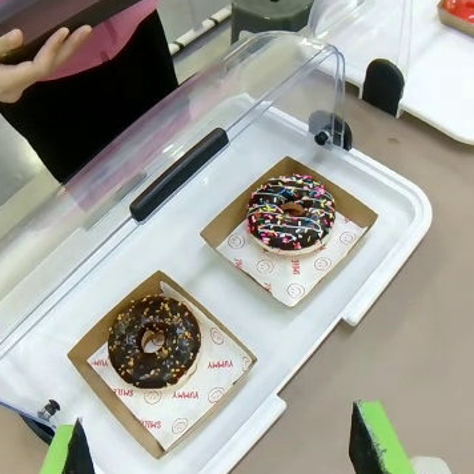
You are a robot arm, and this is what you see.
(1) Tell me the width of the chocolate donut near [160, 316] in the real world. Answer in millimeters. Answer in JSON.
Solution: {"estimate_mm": 91}
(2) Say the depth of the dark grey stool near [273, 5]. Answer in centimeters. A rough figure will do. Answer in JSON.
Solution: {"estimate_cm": 154}
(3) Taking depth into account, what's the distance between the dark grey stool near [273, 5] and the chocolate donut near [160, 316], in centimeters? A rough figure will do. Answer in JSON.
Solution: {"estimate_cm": 150}
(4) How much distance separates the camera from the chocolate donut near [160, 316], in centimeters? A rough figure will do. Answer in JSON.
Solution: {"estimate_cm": 47}
